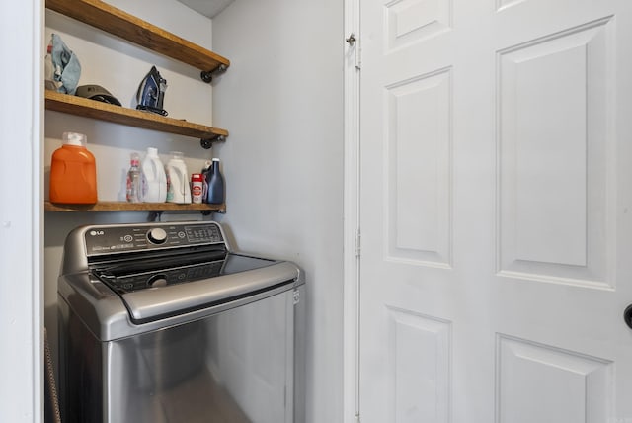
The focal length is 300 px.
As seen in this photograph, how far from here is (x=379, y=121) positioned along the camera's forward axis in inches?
45.4

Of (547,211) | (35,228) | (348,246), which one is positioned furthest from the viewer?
(348,246)

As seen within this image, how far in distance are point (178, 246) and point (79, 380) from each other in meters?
0.64

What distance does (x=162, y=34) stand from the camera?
4.77 feet

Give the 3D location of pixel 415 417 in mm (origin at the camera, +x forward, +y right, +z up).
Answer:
(1056, 352, -730)

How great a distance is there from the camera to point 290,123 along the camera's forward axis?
1455 millimetres

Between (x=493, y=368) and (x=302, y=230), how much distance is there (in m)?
0.87

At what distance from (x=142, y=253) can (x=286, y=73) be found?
1077mm

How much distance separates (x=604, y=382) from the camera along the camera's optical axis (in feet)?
2.43

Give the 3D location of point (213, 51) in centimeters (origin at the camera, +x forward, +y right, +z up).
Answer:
(191, -66, 102)

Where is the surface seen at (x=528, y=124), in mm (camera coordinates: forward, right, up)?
(841, 601, 247)

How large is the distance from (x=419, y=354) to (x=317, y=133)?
38.4 inches

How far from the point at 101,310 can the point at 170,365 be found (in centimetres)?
25

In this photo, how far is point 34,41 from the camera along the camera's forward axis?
40 centimetres

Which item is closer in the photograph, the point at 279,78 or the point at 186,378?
the point at 186,378

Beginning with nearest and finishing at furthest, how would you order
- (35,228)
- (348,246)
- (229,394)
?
(35,228), (229,394), (348,246)

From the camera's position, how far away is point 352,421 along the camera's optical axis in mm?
1210

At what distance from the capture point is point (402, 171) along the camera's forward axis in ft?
3.59

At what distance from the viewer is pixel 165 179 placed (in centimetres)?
154

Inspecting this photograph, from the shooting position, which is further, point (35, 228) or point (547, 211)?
point (547, 211)

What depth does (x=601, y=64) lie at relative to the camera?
74cm

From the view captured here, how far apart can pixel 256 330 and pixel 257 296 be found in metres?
0.12

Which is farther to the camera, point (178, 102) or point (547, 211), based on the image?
point (178, 102)
